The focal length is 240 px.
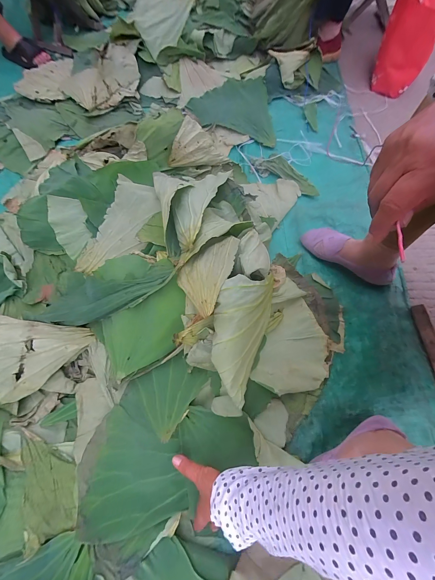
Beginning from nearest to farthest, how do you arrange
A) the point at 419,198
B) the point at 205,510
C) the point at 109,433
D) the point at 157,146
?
the point at 419,198
the point at 205,510
the point at 109,433
the point at 157,146

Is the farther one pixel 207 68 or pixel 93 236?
pixel 207 68

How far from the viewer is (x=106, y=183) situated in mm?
740

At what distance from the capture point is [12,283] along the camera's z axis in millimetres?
663

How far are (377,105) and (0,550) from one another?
1.655 metres

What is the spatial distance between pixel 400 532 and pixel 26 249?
3.025 ft

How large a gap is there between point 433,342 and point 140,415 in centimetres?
69.7

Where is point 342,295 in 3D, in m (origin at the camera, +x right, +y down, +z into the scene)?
(0.339, 0.016, 0.660)

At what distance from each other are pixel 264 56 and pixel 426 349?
1.228 metres

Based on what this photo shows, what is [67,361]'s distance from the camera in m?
0.573

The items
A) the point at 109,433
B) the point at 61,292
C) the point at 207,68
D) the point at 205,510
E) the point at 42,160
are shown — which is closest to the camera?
the point at 205,510

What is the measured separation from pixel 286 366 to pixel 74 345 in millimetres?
489

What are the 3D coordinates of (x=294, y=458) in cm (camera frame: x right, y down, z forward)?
(15.4, 33.9, 49.0)

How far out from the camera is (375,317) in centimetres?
63.4

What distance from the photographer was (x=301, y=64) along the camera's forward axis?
3.106 ft

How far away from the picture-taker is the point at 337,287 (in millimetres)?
667

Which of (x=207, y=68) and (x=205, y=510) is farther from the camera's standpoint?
(x=207, y=68)

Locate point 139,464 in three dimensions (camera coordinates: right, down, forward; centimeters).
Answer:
(-15.8, 35.1, 49.3)

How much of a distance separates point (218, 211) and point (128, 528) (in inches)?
27.73

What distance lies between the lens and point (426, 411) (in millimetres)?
548

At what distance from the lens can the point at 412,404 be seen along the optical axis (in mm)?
550

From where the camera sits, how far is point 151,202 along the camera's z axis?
74.7 cm

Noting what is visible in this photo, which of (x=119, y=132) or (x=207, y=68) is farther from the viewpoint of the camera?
(x=207, y=68)
